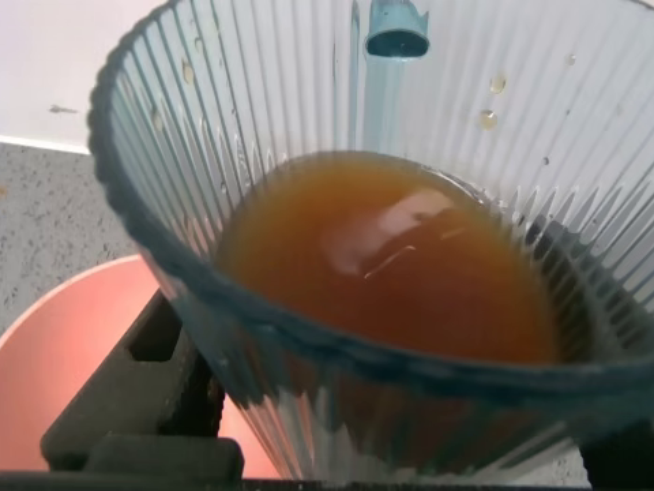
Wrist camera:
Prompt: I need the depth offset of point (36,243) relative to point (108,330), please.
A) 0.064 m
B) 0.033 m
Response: A

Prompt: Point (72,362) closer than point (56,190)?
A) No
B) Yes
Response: B

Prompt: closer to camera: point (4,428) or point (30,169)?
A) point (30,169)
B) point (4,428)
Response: B

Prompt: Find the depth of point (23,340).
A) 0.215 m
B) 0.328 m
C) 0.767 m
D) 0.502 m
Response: A

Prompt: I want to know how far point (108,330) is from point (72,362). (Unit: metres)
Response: 0.022 m

